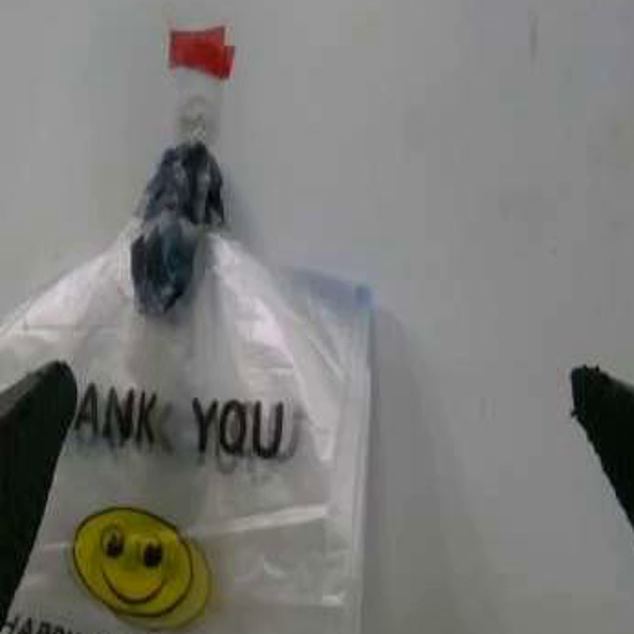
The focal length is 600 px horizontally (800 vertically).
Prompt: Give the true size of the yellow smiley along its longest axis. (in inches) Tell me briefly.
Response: Around 4.5 inches long.

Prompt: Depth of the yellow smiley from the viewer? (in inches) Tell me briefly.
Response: Depth: 17.7 inches.

